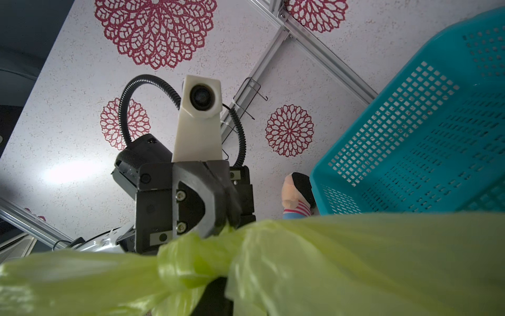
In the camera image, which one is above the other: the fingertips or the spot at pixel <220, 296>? In the camera image, the fingertips are above the spot at pixel <220, 296>.
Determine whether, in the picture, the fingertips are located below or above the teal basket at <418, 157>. The fingertips appear below the teal basket at <418, 157> in the picture.
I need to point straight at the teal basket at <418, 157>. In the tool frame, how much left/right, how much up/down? To line the gripper up with the teal basket at <418, 157> in its own frame, it should move 314 mm to the right and 65 mm down.
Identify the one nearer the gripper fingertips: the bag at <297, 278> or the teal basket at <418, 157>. In the comparison of the bag at <297, 278> and the teal basket at <418, 157>, the gripper's nearest is the bag.
